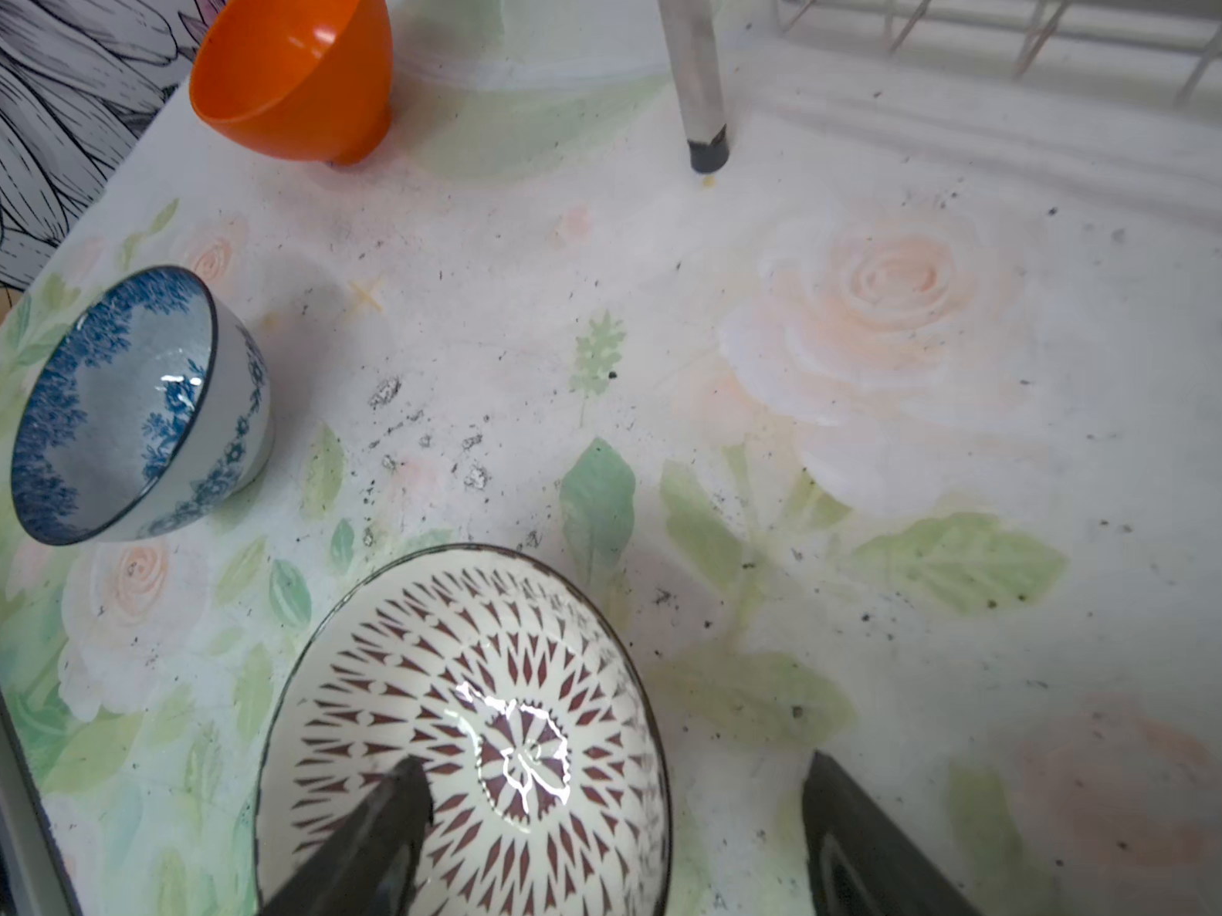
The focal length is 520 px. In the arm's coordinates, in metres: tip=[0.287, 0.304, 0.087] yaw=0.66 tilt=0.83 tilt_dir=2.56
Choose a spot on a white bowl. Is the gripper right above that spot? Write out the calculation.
White bowl: pixel (147, 432)
Where the gripper would land: (690, 735)
Offset right in the picture ≈ -0.268 m
Offset up in the picture ≈ 0.127 m
Picture right, in the arm's axes = (cos(yaw), sin(yaw)) = (cos(0.66), sin(0.66)) = (0.790, 0.613)
Picture up, in the arm's axes = (-sin(yaw), cos(yaw)) = (-0.613, 0.790)
Move = offset right * picture right + offset up * picture up = -0.268 * (0.790, 0.613) + 0.127 * (-0.613, 0.790) = (-0.290, -0.064) m
Target = tip + move = (0.287, 0.304) + (-0.290, -0.064) = (-0.003, 0.240) m
Distance to move = sqrt((-0.290)^2 + (-0.064)^2) = 0.297 m
Lined up (within 0.02 m)? 0.297 >= 0.02, so no
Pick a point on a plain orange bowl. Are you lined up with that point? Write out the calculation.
Plain orange bowl: pixel (327, 69)
Where the gripper would land: (690, 735)
Offset right in the picture ≈ -0.145 m
Offset up in the picture ≈ 0.265 m
Picture right, in the arm's axes = (cos(yaw), sin(yaw)) = (cos(0.66), sin(0.66)) = (0.790, 0.613)
Picture up, in the arm's axes = (-sin(yaw), cos(yaw)) = (-0.613, 0.790)
Move = offset right * picture right + offset up * picture up = -0.145 * (0.790, 0.613) + 0.265 * (-0.613, 0.790) = (-0.277, 0.120) m
Target = tip + move = (0.287, 0.304) + (-0.277, 0.120) = (0.010, 0.424) m
Distance to move = sqrt((-0.277)^2 + 0.120^2) = 0.302 m
Lined up (within 0.02 m)? 0.302 >= 0.02, so no
